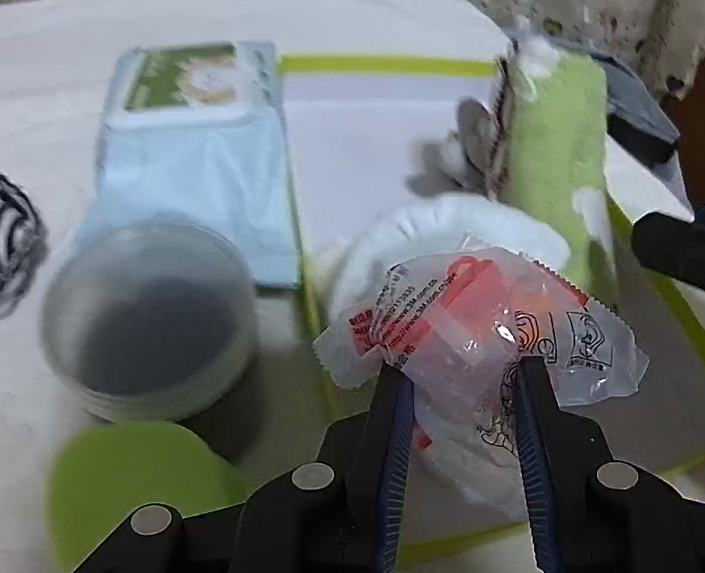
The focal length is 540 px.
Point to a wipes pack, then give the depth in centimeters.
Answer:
[197,130], 19.7 centimeters

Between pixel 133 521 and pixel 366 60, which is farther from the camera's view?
pixel 366 60

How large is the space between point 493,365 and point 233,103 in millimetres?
152

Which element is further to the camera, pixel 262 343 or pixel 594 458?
pixel 262 343

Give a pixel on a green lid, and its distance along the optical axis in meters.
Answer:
(138, 488), 0.116 meters

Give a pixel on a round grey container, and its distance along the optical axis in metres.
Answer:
[154,323], 0.155 metres

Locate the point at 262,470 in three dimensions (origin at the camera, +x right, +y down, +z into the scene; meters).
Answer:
(-0.033, 0.064, 0.179)

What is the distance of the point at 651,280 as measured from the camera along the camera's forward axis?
21.7 cm

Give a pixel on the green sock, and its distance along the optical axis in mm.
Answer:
[555, 139], 181 mm

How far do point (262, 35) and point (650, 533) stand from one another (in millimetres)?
433

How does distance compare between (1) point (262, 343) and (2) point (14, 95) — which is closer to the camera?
(1) point (262, 343)

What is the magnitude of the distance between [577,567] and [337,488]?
0.04m

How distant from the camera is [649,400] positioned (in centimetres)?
20.1

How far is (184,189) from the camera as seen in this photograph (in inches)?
7.61

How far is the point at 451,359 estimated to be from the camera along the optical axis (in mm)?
114

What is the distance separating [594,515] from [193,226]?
0.14 m

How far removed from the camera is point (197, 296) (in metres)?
0.16

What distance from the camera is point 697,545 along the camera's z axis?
0.196 ft

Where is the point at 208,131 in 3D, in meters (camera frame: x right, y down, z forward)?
(-0.057, -0.058, 0.198)

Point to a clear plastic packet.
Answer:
[477, 330]

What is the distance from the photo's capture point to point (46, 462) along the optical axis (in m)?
0.17

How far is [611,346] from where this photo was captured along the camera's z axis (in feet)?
0.40
